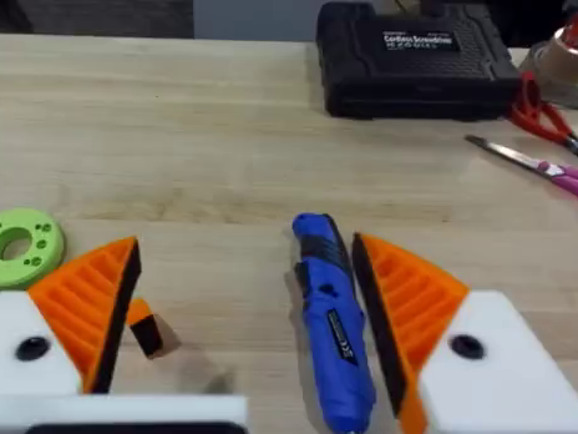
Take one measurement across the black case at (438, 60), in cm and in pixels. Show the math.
Real size ≈ 23.0 cm
Endpoints: (319, 60), (510, 60)
Apparent size = 510 - 319 = 191 px
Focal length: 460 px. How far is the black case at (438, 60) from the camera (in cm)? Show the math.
Depth = focal length · real size / apparent size = 460 · 23.0 / 191 = 55.4 cm
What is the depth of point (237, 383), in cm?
40.1
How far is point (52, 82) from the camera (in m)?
0.60
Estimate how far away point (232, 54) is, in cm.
64.4
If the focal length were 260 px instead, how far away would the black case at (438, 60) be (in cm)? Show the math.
Depth = focal length · real size / apparent size = 260 · 23.0 / 191 = 31.3 cm
